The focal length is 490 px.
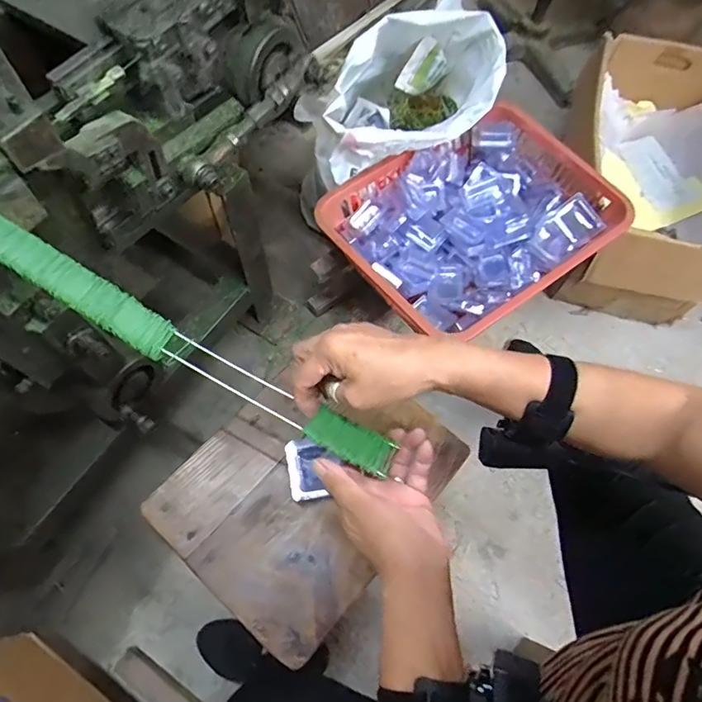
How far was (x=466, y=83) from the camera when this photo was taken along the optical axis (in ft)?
3.416

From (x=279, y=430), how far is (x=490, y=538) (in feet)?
2.075

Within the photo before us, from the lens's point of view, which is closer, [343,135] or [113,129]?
[113,129]

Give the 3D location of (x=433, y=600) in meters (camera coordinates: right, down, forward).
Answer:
(0.056, 0.168, 0.329)

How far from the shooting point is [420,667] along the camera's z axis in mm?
306

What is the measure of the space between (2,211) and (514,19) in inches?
78.31

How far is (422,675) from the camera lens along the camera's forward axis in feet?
0.997

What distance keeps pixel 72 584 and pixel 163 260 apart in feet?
2.368

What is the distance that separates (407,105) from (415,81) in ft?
0.160

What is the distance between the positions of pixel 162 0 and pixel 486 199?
63.4 centimetres

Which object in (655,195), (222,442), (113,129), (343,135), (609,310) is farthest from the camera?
(655,195)

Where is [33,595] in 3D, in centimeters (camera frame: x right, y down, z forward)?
(-55.6, 42.9, 85.0)

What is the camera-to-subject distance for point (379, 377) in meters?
0.360

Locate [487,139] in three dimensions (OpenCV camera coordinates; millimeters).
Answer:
(281, -435, 1001)

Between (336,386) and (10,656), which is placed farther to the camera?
(10,656)

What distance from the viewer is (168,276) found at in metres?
1.208

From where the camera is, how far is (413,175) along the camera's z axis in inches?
39.15

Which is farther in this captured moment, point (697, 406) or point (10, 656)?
point (10, 656)

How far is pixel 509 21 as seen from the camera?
1.825 meters

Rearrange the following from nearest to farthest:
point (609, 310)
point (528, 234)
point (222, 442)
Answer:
point (222, 442) < point (528, 234) < point (609, 310)

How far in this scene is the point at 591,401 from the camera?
1.217 ft

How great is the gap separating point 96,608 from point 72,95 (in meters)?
0.853

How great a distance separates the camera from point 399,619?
0.320 metres
